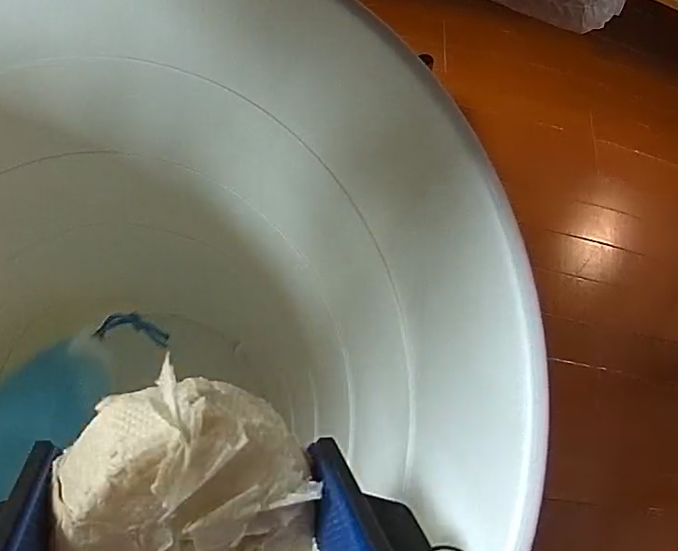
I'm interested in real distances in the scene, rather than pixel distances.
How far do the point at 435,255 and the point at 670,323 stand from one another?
97.6cm

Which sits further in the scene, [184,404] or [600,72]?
[600,72]

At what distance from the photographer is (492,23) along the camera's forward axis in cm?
105.5

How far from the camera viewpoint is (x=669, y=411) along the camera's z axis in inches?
33.92

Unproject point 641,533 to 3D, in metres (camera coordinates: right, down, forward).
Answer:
(0.532, 0.397, 0.796)

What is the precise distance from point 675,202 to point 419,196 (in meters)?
1.079

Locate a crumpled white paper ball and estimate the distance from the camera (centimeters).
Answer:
(179, 514), 8.7 centimeters

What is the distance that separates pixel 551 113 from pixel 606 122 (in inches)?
4.96

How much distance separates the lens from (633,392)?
34.10 inches

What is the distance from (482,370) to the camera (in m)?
0.119

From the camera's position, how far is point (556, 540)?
0.788 meters

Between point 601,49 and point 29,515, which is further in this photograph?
point 601,49

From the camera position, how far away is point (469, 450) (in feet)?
0.398

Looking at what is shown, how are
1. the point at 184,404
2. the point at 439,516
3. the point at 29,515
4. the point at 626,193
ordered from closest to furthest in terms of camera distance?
the point at 29,515 < the point at 184,404 < the point at 439,516 < the point at 626,193

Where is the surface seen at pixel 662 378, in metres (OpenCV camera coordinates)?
(0.574, 0.157, 0.878)

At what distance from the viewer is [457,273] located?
0.123 metres

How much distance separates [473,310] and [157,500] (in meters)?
0.073

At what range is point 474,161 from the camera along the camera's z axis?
11.2 cm
